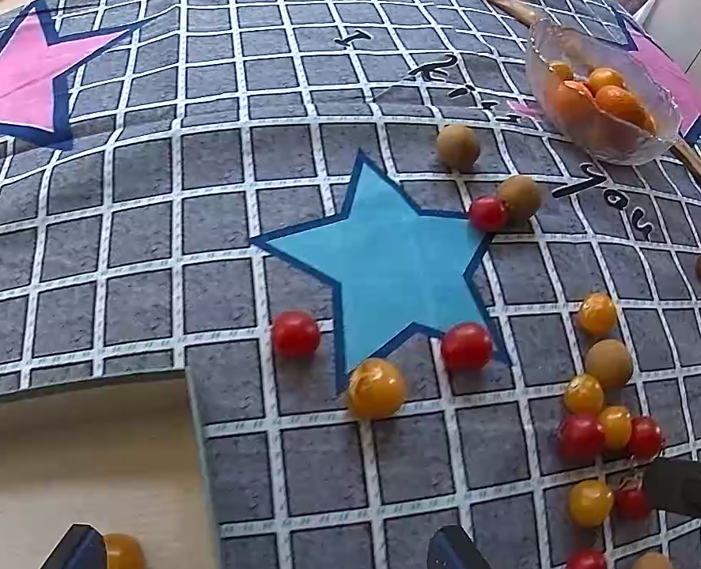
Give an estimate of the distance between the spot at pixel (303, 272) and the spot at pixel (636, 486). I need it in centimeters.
approx. 19.2 centimeters
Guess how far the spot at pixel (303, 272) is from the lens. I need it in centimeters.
approx. 23.6 centimeters
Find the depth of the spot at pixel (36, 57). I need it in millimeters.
approx. 316 millimeters
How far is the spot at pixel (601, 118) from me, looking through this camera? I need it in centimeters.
approx. 26.9 centimeters
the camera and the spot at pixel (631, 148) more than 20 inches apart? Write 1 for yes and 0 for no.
0
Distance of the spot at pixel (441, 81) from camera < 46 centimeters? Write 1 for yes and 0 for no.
1
